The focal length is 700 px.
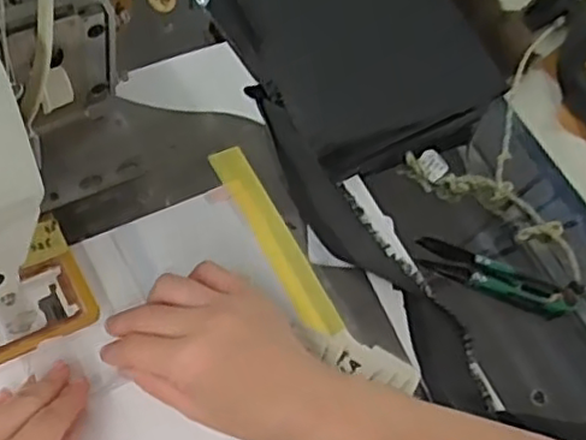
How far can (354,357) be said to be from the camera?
17.43 inches

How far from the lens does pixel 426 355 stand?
457mm

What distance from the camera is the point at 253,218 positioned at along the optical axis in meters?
0.476

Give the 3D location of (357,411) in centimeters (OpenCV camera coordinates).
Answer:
(3.2, 9.9, 36.1)

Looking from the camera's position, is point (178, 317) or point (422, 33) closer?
point (178, 317)

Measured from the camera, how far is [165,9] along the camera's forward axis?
1.778ft

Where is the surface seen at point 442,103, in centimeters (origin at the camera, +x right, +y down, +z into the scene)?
(10.1, -8.0, 53.4)

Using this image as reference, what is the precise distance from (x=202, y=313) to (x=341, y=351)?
0.391 ft

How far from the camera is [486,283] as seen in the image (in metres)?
0.487

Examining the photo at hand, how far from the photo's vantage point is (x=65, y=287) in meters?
0.404

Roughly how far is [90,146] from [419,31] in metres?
0.253

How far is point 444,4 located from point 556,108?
12.7cm

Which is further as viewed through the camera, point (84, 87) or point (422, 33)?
point (422, 33)

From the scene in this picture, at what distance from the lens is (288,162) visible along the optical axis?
502mm

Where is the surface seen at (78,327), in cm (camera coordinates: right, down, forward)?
(-12.7, 6.3, 39.4)

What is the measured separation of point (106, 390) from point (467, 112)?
1.081 ft

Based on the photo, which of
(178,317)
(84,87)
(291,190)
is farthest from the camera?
(291,190)

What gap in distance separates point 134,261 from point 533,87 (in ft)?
1.129

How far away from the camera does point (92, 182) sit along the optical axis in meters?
0.430

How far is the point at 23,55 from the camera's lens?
1.231 feet

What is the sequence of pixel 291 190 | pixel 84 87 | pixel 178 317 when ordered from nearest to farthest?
pixel 178 317 < pixel 84 87 < pixel 291 190

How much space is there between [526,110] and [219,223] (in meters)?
0.267
